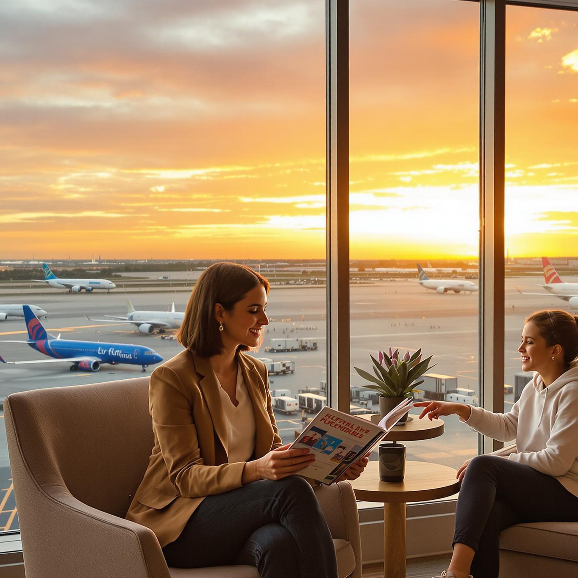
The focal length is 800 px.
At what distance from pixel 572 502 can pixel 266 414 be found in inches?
41.0

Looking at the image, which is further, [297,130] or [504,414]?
[297,130]

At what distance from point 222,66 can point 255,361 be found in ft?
4.58

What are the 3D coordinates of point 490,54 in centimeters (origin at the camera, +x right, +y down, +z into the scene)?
(91, -105, 362)

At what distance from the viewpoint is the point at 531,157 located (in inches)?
149

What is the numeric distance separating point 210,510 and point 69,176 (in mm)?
1606

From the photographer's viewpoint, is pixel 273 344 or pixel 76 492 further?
pixel 273 344

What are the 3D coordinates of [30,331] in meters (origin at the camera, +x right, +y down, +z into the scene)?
(-1.02, 0.17, 3.23)

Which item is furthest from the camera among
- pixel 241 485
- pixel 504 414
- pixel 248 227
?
pixel 248 227

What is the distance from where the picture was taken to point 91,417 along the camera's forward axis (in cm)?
253

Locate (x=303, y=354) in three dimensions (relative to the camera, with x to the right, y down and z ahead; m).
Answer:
(0.06, 0.29, 3.49)

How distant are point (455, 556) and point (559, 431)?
1.78 feet

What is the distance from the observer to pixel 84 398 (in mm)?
2549

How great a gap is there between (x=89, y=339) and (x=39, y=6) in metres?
1.30

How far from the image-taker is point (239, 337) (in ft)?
8.12

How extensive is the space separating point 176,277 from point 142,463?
998 millimetres

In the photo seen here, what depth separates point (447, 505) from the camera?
351 cm

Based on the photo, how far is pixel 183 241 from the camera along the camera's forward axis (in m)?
3.38

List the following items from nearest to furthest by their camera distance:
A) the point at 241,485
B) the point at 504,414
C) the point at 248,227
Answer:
1. the point at 241,485
2. the point at 504,414
3. the point at 248,227

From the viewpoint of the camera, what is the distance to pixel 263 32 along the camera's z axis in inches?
137

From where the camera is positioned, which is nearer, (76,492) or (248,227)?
(76,492)

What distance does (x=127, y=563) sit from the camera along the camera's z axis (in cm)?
203

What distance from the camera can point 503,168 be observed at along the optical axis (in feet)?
11.9
